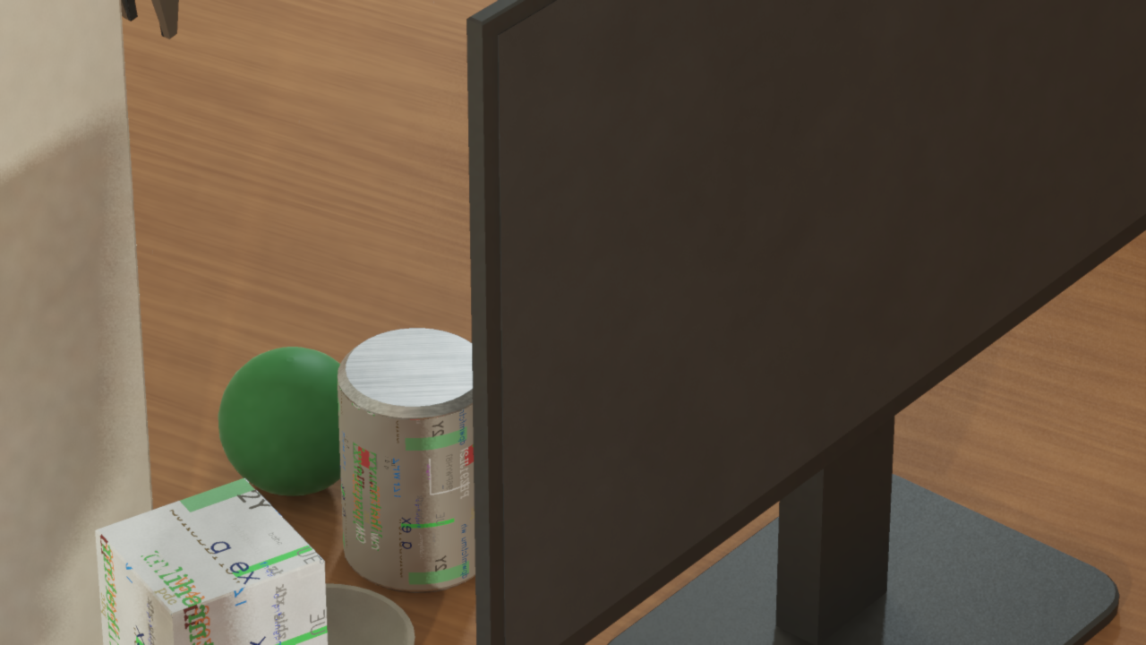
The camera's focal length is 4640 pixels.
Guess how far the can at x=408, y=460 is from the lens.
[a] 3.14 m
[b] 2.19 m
b
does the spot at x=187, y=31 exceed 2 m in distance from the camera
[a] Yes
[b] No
a
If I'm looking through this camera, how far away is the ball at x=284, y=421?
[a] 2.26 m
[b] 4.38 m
a
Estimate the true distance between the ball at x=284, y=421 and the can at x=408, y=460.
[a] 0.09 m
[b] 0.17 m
a
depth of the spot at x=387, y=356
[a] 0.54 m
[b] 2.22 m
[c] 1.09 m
b
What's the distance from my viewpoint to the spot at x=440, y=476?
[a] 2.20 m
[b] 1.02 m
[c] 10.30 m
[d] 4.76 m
a
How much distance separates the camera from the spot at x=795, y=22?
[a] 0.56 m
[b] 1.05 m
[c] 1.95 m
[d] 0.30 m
c
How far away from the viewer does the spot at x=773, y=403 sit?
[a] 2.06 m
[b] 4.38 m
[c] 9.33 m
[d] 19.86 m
a
